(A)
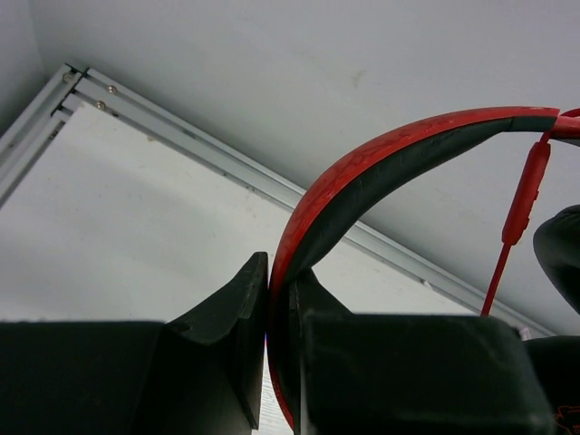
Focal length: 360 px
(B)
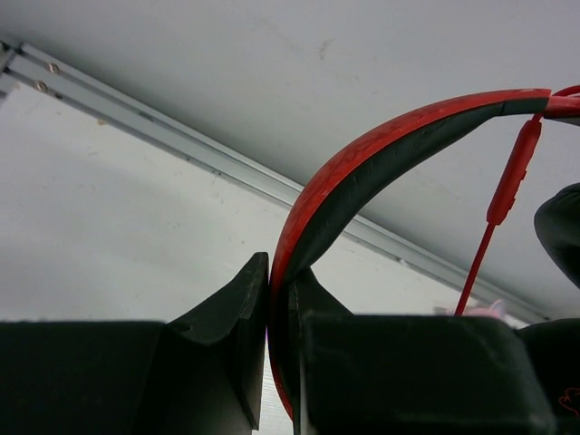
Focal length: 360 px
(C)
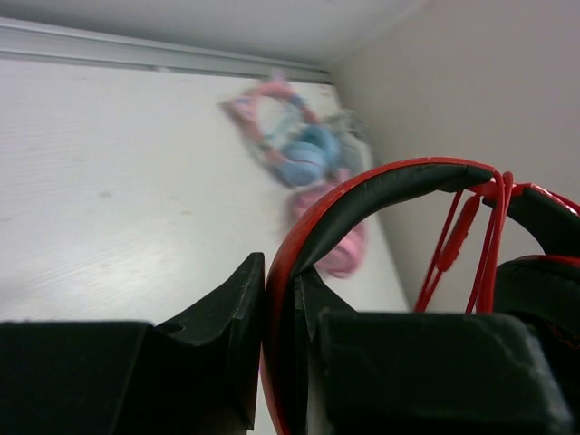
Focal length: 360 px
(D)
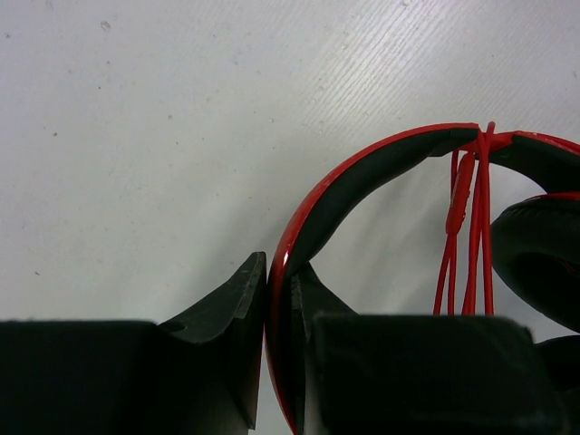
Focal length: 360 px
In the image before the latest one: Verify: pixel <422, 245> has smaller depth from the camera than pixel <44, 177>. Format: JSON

{"result": false}

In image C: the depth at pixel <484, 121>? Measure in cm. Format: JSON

{"result_cm": 73.5}

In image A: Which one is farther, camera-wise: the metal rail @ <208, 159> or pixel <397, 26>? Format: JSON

{"result": "metal rail @ <208, 159>"}

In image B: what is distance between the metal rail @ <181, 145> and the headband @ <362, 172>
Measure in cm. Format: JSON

{"result_cm": 42.9}

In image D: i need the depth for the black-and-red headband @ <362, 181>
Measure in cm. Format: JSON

{"result_cm": 13.2}

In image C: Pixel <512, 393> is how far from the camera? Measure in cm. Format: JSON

{"result_cm": 3.0}

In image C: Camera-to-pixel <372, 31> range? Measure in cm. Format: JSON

{"result_cm": 82.3}

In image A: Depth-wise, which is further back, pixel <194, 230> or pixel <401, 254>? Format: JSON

{"result": "pixel <401, 254>"}

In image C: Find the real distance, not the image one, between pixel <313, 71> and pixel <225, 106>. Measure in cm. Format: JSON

{"result_cm": 36.5}

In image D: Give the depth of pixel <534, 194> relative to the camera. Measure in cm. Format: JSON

{"result_cm": 27.6}

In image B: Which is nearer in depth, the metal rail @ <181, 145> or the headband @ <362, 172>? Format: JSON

{"result": "headband"}

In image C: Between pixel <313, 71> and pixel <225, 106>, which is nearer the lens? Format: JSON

{"result": "pixel <225, 106>"}

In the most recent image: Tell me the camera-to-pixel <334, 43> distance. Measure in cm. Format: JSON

{"result_cm": 26.2}

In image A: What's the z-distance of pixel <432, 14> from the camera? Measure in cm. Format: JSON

{"result_cm": 31.4}

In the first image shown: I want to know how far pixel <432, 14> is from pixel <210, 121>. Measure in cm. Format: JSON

{"result_cm": 32.9}

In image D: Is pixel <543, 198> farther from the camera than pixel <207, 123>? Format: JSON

{"result": false}

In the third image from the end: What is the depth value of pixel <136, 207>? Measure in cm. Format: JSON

{"result_cm": 42.6}

